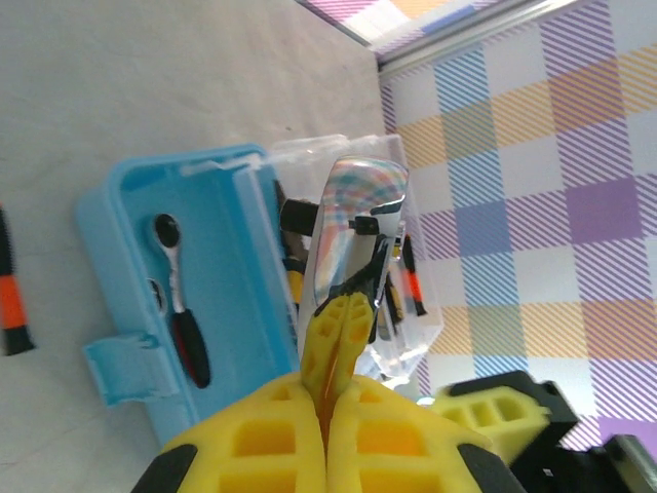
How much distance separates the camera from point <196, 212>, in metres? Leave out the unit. 0.37
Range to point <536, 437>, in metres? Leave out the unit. 0.16
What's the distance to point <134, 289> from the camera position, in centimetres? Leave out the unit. 25
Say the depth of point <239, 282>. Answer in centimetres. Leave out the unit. 40
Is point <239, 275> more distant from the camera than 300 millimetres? Yes.
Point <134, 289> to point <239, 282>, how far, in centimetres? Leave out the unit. 16
